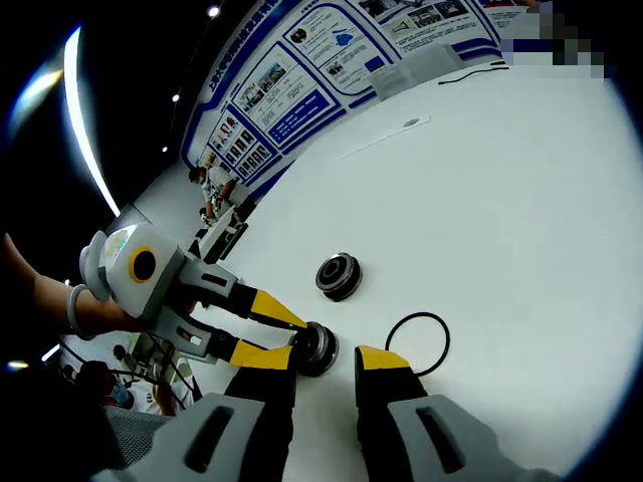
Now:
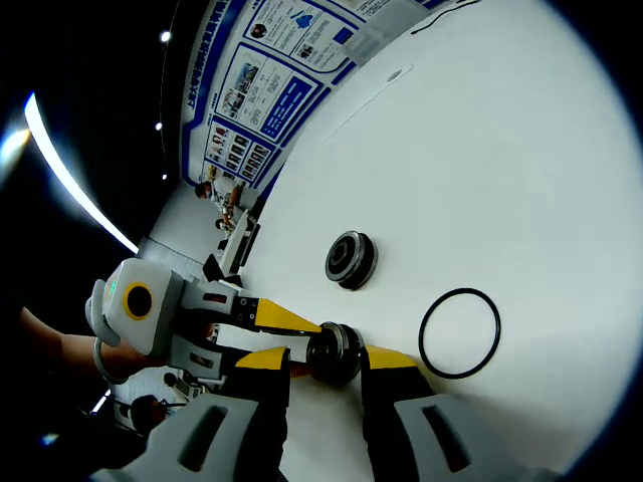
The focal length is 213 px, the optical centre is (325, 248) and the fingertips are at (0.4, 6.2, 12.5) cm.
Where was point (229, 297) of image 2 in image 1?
[229, 282]
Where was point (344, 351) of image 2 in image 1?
[324, 349]
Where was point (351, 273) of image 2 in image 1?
[338, 286]
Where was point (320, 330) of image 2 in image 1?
[306, 327]
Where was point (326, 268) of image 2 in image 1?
[316, 278]
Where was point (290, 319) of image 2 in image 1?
[283, 313]
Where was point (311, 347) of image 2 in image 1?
[295, 339]
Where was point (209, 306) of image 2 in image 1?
[207, 286]
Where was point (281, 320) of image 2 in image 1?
[275, 312]
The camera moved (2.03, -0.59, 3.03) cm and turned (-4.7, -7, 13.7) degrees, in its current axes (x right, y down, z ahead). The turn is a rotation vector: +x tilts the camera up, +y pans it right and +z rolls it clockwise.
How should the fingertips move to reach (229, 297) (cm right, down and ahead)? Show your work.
Match in image 1: (229, 282)
Lens distortion: small
Corrected for the turn = (229, 282) rotated by (4.7, 7, -13.7) degrees = (268, 281)
Parallax in x = 268 - 229 = 39 px
Pixels from centre = 268 - 325 = -57 px
Depth = (focal length * move right - pixels from centre * move ahead) / parallax = (213 * 2.03 - (-57) * 3.03) / 39 = (432.39 - (-172.71)) / 39 = 605.1 / 39 = 15.5 cm
Right of the camera ≈ -7.7 cm
Down from the camera ≈ 3.9 cm
Offset = (right, down, depth) - fingertips = (-7.7, 3.9, 15.5) - (0.4, 6.2, 12.5) = (-8.1, -2.3, 3.0) cm
Would the fingertips close on that exact spot? no
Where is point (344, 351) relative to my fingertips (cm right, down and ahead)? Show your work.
Match in image 1: (324, 349)
Lens distortion: small
Corrected for the turn = (324, 349) rotated by (4.7, 7, -13.7) degrees = (371, 324)
Parallax in x = 371 - 344 = 27 px
Pixels from centre = 371 - 325 = 46 px
Depth = (focal length * move right - pixels from centre * move ahead) / parallax = (213 * 2.03 - 46 * 3.03) / 27 = (432.39 - 139.38) / 27 = 293.01 / 27 = 10.9 cm
Right of the camera ≈ 1.1 cm
Down from the camera ≈ 5.7 cm
Offset = (right, down, depth) - fingertips = (1.1, 5.7, 10.9) - (0.4, 6.2, 12.5) = (0.7, -0.5, -1.6) cm
Would the fingertips close on that exact spot? yes
